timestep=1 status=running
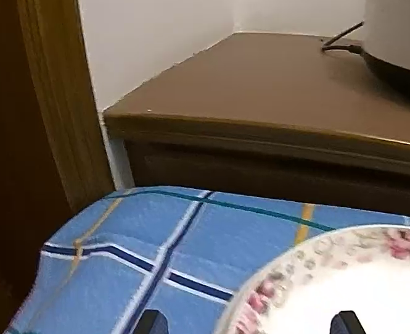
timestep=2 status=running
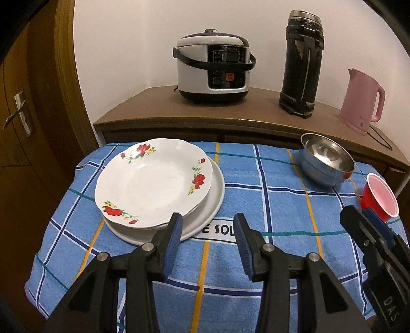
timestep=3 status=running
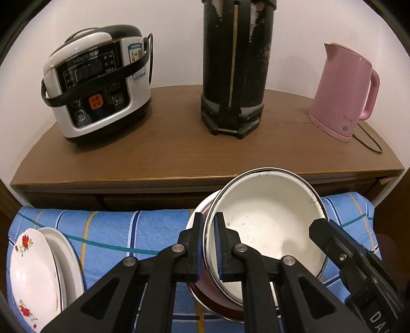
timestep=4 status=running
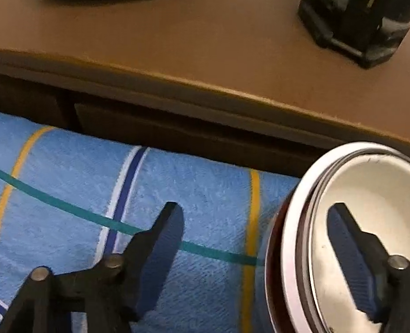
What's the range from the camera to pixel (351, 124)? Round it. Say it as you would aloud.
Six inches

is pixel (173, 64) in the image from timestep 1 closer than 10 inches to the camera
No

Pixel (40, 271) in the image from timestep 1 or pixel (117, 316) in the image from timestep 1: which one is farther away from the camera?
Pixel (40, 271) in the image from timestep 1

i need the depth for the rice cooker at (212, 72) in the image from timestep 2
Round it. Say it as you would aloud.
Twelve inches

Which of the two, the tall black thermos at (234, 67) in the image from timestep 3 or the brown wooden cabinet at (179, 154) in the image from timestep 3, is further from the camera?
The brown wooden cabinet

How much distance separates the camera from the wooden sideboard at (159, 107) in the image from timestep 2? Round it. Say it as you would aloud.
Fifteen inches

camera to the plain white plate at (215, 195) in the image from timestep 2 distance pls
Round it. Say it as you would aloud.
Nine inches

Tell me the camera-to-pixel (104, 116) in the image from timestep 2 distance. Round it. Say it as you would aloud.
Fifteen inches

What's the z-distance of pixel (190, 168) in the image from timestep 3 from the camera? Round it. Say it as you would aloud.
Eight inches

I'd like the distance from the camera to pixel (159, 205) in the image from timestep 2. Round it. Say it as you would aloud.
Eight inches

